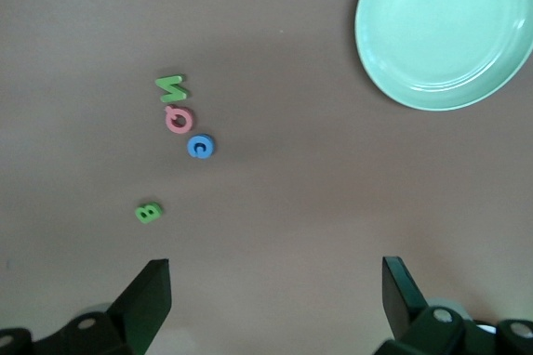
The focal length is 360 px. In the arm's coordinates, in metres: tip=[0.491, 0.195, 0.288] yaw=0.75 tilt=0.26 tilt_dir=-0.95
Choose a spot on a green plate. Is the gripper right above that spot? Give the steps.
Green plate: at (451, 10)
Spot straight below the gripper: (295, 95)
Gap right in the image ≈ 0.172 m
Gap up in the image ≈ 0.097 m
Image right, in the arm's axes = (cos(yaw), sin(yaw)) = (cos(0.75), sin(0.75)) = (0.732, 0.682)
Image up, in the arm's axes = (-sin(yaw), cos(yaw)) = (-0.682, 0.732)
Move = gap right * image right + gap up * image up = 0.172 * (0.732, 0.682) + 0.097 * (-0.682, 0.732) = (0.060, 0.188) m
New position = tip + move = (0.491, 0.195) + (0.060, 0.188) = (0.551, 0.383) m
Distance to move = sqrt(0.060^2 + 0.188^2) = 0.197 m
Lined up (within 0.02 m)? 0.197 >= 0.02, so no
